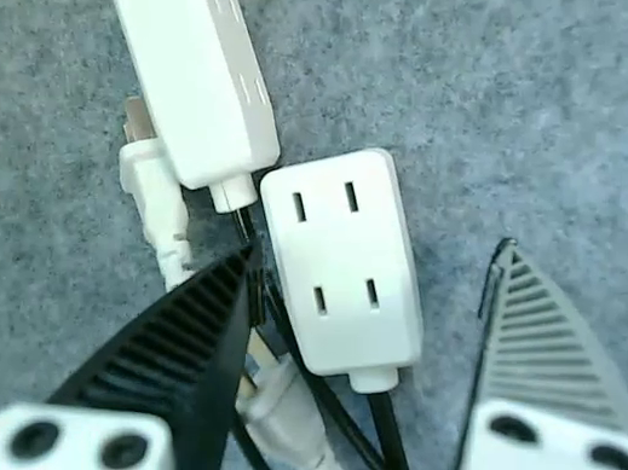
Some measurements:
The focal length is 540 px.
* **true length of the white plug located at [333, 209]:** 6 cm
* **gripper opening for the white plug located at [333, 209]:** 3 cm
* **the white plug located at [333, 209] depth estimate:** 12 cm
